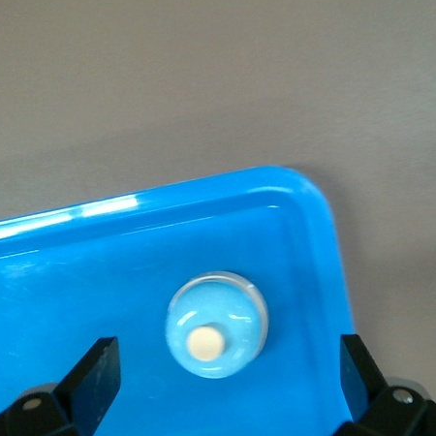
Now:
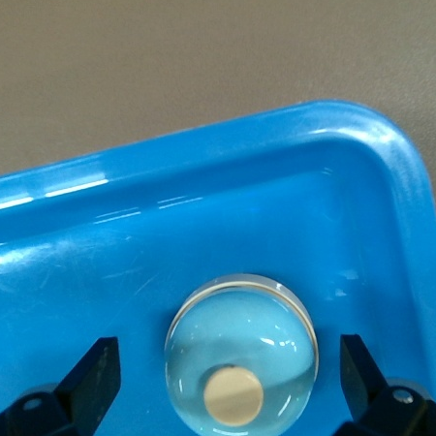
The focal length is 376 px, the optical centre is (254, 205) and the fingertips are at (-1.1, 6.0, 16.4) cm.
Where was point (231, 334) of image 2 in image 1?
[207, 307]
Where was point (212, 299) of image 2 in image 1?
[198, 286]
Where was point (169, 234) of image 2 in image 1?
[174, 243]
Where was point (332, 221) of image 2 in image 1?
[280, 238]
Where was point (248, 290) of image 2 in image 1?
[222, 281]
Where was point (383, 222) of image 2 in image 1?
[305, 241]
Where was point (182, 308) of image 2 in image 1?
[181, 290]
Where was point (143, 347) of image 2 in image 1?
[155, 316]
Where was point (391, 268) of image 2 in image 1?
[310, 270]
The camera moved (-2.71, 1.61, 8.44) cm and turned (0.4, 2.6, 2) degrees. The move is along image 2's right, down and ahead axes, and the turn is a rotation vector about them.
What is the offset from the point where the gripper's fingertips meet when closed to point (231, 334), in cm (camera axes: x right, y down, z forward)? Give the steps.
Same point in image 1: (207, 307)
Lens distortion: small
Without the rotation = (207, 307) rotated by (-0.4, -2.6, -2) degrees = (193, 312)
Shift in x = 193 − 231 = -38 px
Pixels from centre = 193 − 254 = -61 px
Depth = (focal length × move right − pixels from centre × move ahead) / shift = (376 × (-2.71) − (-61) × 8.44) / (-38) = (-1018.96 − (-514.84)) / (-38) = -504.12 / (-38) = 13.3 cm
Right of the camera = (x − centre x) × depth / focal length = (231 − 254) × 13.3 / 376 = -0.8 cm
Down from the camera = (y − centre y) × depth / focal length = (334 − 205) × 13.3 / 376 = 4.6 cm
From the fingertips = (right, down, depth) − fingertips = (-0.8, 4.6, 13.3) − (-1.1, 6.0, 16.4) = (0.3, -1.4, -3.1) cm
Between the fingers? maybe
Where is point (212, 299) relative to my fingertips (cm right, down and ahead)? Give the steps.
Same point in image 1: (198, 286)
Lens distortion: small
Without the rotation = (198, 286) rotated by (-0.4, -2.6, -2) degrees = (183, 292)
Shift in x = 183 − 212 = -29 px
Pixels from centre = 183 − 254 = -71 px
Depth = (focal length × move right − pixels from centre × move ahead) / shift = (376 × (-2.71) − (-71) × 8.44) / (-29) = (-1018.96 − (-599.24)) / (-29) = -419.72 / (-29) = 14.5 cm
Right of the camera = (x − centre x) × depth / focal length = (212 − 254) × 14.5 / 376 = -1.6 cm
Down from the camera = (y − centre y) × depth / focal length = (299 − 205) × 14.5 / 376 = 3.6 cm
From the fingertips = (right, down, depth) − fingertips = (-1.6, 3.6, 14.5) − (-1.1, 6.0, 16.4) = (-0.5, -2.4, -1.9) cm
Between the fingers? no
